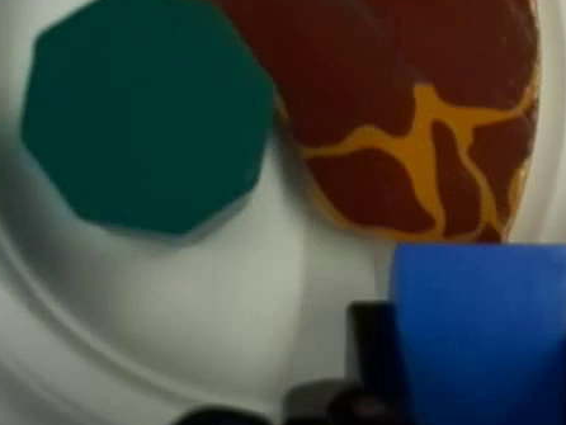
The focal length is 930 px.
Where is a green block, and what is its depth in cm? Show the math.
Location: (149, 103)
Opposite edges: (76, 12), (219, 213)
Apparent span = √((219 - 76)² + (213 - 12)²) = 247 px
Actual span ≈ 4.0 cm
Depth = focal length · actual span / apparent span = 930 · 4.0 / 247 = 15.1 cm
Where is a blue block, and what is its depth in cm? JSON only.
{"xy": [481, 296], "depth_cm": 15.0}
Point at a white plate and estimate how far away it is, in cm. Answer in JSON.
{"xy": [149, 327], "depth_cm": 17.5}
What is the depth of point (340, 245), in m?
0.184
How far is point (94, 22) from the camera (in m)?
0.153
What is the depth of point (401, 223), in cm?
17.4
